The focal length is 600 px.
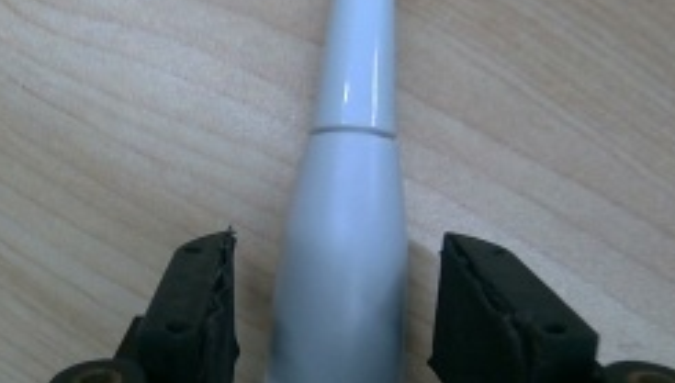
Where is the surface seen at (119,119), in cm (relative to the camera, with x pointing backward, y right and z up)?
(-12.1, -4.5, 1.5)

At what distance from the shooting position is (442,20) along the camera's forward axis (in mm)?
127

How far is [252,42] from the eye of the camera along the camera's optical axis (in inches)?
4.90

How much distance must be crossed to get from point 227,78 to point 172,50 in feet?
0.042

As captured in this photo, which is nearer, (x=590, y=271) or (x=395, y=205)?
(x=395, y=205)

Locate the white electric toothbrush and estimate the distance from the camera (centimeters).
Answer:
(337, 326), 9.6 centimeters

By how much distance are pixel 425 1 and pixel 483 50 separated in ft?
0.051

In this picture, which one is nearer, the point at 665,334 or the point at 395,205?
the point at 395,205

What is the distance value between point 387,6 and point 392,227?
0.045 metres

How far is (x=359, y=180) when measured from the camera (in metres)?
0.104

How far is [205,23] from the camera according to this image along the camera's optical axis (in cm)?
12.4

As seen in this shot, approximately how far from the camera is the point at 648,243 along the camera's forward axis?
125mm

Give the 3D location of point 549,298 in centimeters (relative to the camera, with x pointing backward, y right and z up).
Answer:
(-7.7, 2.7, -1.4)

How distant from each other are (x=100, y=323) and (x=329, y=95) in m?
0.064

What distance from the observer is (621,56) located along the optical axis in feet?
0.421

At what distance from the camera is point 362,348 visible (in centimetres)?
9.3

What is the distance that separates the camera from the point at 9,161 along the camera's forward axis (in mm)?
119
